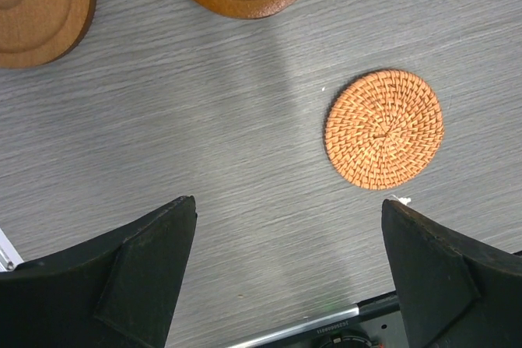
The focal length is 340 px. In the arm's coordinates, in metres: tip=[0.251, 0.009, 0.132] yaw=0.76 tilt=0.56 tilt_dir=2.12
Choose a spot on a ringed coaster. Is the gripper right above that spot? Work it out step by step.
Ringed coaster: pixel (28, 11)
Going straight down, the gripper lands at: (269, 136)
Offset right in the picture ≈ -0.147 m
Offset up in the picture ≈ 0.088 m
Picture right, in the arm's axes = (cos(yaw), sin(yaw)) = (cos(0.76), sin(0.76)) = (0.725, 0.689)
Picture up, in the arm's axes = (-sin(yaw), cos(yaw)) = (-0.689, 0.725)
Move = offset right · picture right + offset up · picture up = -0.147 · (0.725, 0.689) + 0.088 · (-0.689, 0.725) = (-0.167, -0.037) m
Target = tip + move = (0.251, 0.009) + (-0.167, -0.037) = (0.084, -0.028) m
Length of the move = √((-0.167)² + (-0.037)²) = 0.171 m
Lined up (within 0.02 m)? 0.171 ≥ 0.02, so no
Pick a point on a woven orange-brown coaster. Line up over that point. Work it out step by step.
Woven orange-brown coaster: pixel (383, 126)
Going straight down, the gripper lands at: (269, 136)
Offset right in the picture ≈ 0.091 m
Offset up in the picture ≈ 0.007 m
Picture right, in the arm's axes = (cos(yaw), sin(yaw)) = (cos(0.76), sin(0.76)) = (0.725, 0.689)
Picture up, in the arm's axes = (-sin(yaw), cos(yaw)) = (-0.689, 0.725)
Move = offset right · picture right + offset up · picture up = 0.091 · (0.725, 0.689) + 0.007 · (-0.689, 0.725) = (0.061, 0.068) m
Target = tip + move = (0.251, 0.009) + (0.061, 0.068) = (0.312, 0.077) m
Length of the move = √(0.061² + 0.068²) = 0.091 m
Already lined up (within 0.02 m)? 0.091 ≥ 0.02, so no
